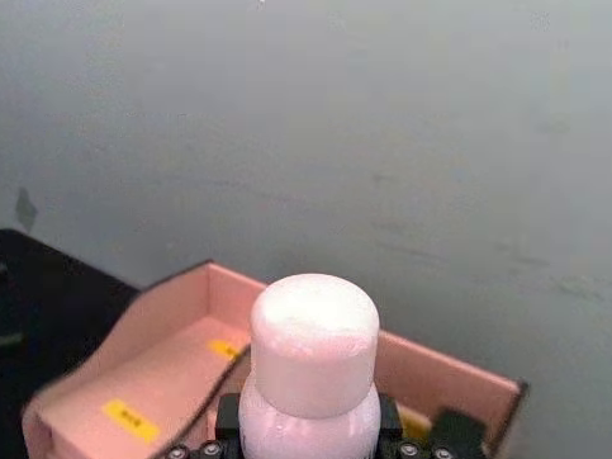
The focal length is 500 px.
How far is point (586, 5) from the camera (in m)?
0.31
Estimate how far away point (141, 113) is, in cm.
57.7
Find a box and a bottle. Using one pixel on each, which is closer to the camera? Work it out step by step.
Box: at (99, 426), depth ≈ 33.7 cm
Bottle: at (309, 401), depth ≈ 12.4 cm
Depths: 12.4 < 33.7
Closer: bottle
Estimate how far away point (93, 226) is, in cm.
71.4
